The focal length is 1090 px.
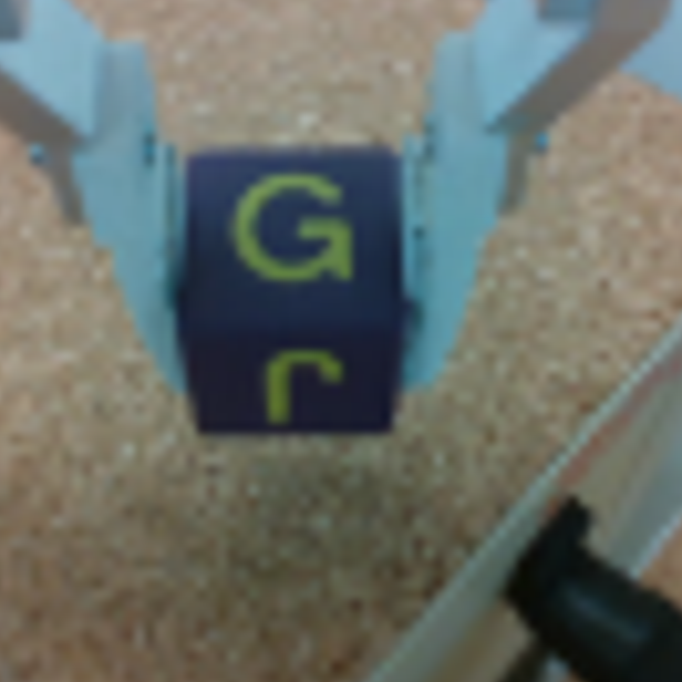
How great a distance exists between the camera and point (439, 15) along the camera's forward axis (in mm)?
341

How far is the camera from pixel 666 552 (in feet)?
1.556

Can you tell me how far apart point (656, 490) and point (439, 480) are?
31.1 centimetres

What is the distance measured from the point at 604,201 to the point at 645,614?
0.363ft

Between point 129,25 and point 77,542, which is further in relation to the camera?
point 129,25

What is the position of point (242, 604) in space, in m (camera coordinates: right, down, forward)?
(-0.020, 0.054, 0.222)

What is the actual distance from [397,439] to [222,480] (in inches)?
1.59

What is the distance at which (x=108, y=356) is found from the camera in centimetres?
25.7

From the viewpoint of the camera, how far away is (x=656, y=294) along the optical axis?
0.275 m

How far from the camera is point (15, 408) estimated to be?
0.248 metres

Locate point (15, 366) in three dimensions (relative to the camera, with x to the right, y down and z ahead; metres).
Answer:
(-0.076, 0.006, 0.255)

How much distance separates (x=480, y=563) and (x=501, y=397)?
0.039 metres

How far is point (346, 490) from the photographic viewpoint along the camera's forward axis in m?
0.238

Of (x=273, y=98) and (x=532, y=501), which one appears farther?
(x=273, y=98)

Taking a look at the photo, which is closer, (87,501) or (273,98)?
(87,501)

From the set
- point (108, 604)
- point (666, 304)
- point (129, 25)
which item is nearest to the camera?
point (108, 604)

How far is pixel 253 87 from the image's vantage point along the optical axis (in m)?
0.318

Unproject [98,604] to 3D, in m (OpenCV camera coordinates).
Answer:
(-0.049, 0.053, 0.221)

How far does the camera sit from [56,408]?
0.249 metres

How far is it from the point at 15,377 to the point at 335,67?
13.7 centimetres

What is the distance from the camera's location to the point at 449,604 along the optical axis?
9.34 inches

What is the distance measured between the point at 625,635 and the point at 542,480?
0.070 m

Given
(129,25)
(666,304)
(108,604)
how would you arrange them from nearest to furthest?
(108,604), (666,304), (129,25)
